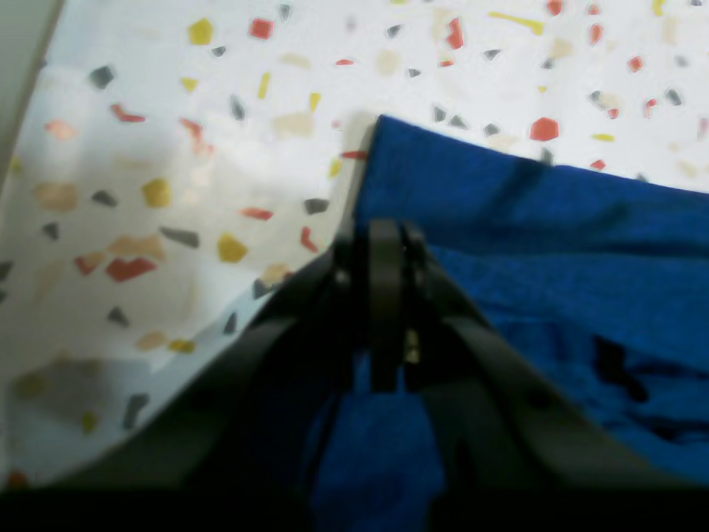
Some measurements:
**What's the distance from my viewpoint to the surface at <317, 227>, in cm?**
17.8 cm

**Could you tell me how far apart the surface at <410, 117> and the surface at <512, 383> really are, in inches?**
5.9 in

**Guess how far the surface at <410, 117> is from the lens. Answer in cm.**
18.5 cm

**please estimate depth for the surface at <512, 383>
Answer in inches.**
2.5 in

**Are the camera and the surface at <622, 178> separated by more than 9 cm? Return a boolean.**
true

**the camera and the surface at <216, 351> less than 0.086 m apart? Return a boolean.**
false

